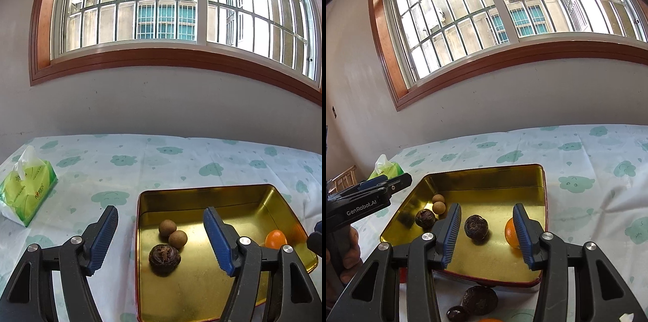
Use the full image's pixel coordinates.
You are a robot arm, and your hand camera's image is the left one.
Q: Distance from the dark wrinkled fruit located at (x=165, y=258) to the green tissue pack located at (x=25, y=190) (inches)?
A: ~9.9 inches
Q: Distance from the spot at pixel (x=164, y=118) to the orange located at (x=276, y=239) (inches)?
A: ~20.6 inches
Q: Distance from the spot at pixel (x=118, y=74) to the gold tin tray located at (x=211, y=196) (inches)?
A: ~20.3 inches
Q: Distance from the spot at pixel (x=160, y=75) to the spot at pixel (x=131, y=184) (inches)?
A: ~15.8 inches
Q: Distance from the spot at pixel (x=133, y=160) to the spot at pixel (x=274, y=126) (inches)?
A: ~23.5 inches
